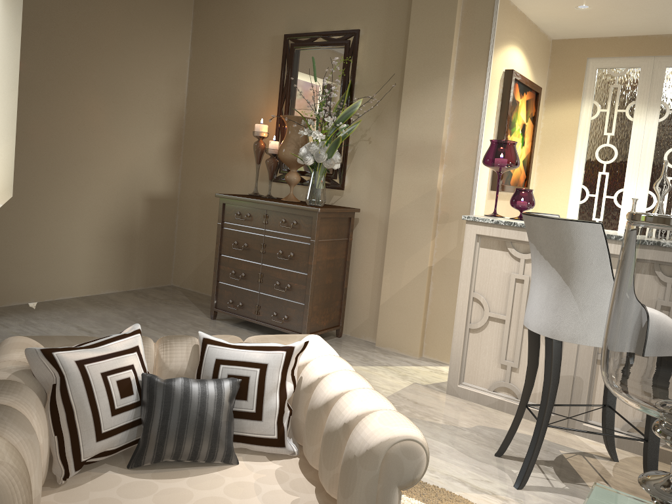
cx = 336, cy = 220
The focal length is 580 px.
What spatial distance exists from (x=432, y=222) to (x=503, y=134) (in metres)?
0.64

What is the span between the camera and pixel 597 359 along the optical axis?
2454mm

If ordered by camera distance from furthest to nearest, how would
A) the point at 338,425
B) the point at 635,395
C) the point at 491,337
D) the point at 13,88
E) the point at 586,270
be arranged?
the point at 13,88 → the point at 491,337 → the point at 586,270 → the point at 338,425 → the point at 635,395

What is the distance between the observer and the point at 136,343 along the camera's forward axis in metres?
1.33

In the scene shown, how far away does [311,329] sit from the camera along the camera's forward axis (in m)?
3.35

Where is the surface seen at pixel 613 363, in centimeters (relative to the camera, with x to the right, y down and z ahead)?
(41, 21, 86)

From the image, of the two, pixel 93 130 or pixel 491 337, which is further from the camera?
pixel 93 130

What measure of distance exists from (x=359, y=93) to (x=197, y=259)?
72.4 inches

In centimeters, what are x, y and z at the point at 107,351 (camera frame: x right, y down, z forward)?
(-49, 28, 126)

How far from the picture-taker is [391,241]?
3.43m

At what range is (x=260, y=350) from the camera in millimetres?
1394

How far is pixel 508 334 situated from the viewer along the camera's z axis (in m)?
2.67

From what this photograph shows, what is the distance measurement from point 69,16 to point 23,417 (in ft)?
10.9

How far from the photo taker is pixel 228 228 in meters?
3.65

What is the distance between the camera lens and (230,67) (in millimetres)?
4236

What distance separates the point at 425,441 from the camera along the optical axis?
110 centimetres

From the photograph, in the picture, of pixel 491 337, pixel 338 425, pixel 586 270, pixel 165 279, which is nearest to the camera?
pixel 338 425

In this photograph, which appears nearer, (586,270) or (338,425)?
(338,425)

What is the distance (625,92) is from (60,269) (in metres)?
3.86

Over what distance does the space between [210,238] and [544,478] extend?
295 centimetres

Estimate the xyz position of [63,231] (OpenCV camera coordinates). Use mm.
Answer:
(-1788, 73, 3821)

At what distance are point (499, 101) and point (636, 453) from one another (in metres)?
1.91

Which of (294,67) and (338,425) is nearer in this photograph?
(338,425)
